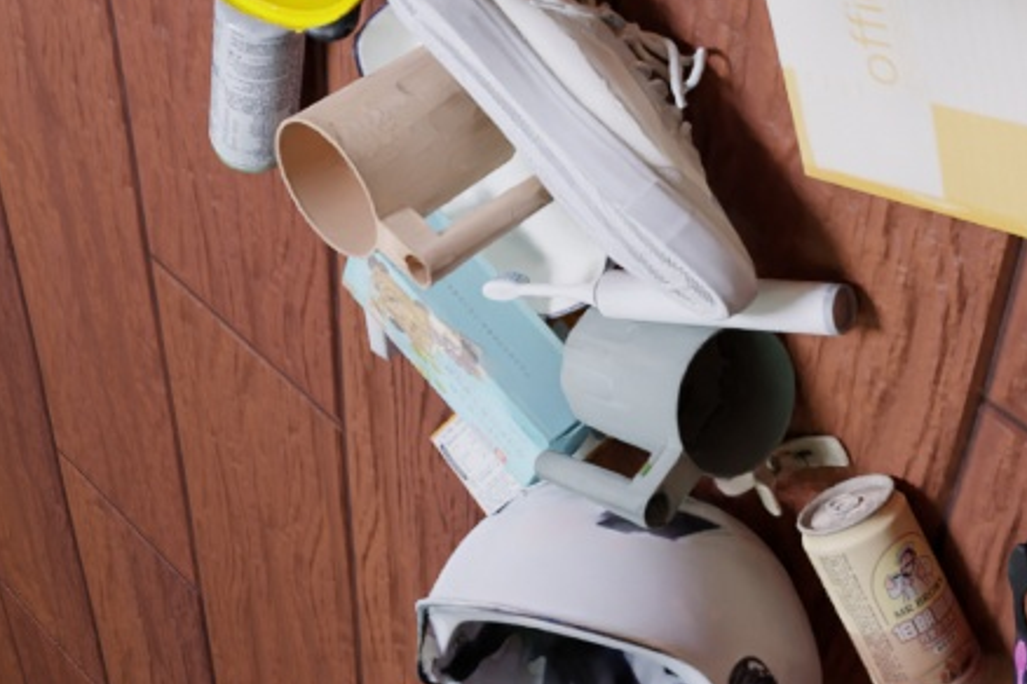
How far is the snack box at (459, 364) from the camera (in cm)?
124.4
